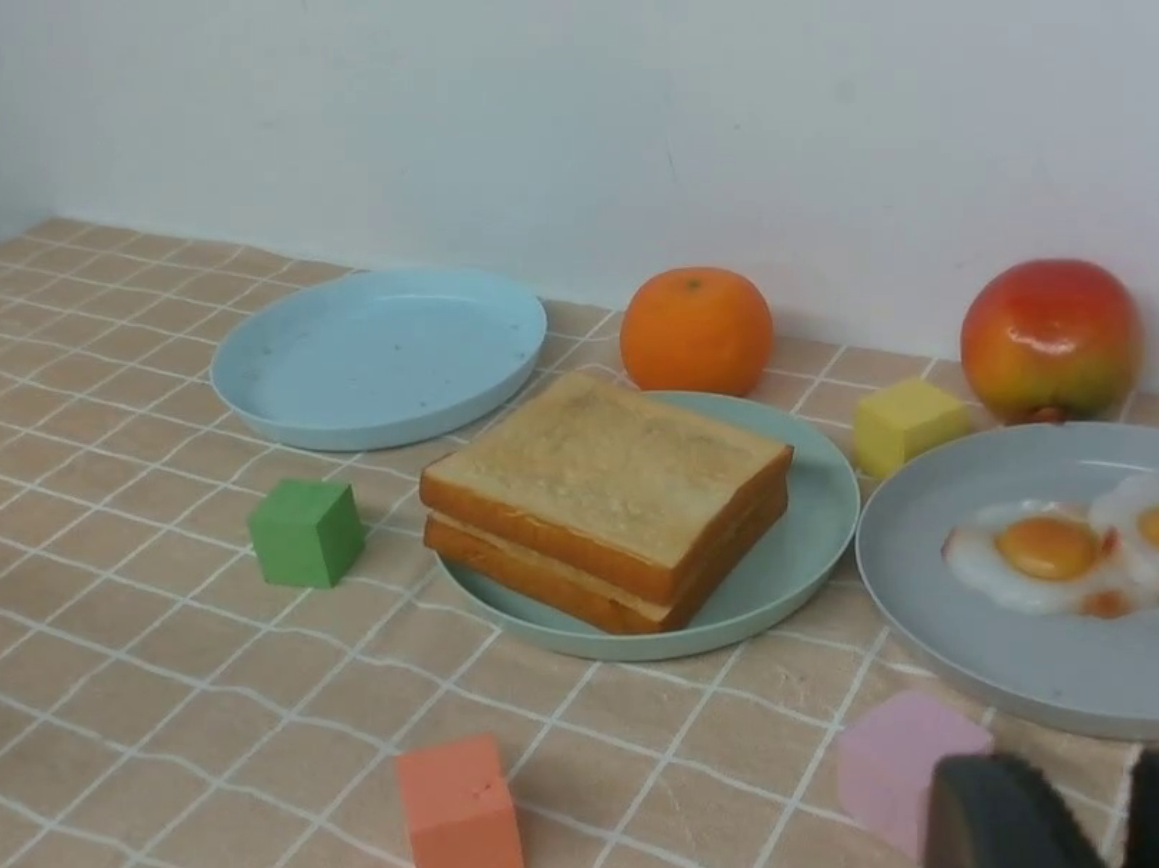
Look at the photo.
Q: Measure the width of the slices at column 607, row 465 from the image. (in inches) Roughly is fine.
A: 5 inches
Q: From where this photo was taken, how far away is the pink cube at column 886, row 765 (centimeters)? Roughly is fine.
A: 41 centimeters
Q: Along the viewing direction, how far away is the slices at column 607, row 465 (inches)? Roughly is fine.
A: 21 inches
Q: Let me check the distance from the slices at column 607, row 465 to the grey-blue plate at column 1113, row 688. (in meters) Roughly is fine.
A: 0.21 meters
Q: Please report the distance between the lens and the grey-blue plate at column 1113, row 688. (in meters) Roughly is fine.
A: 0.47 meters
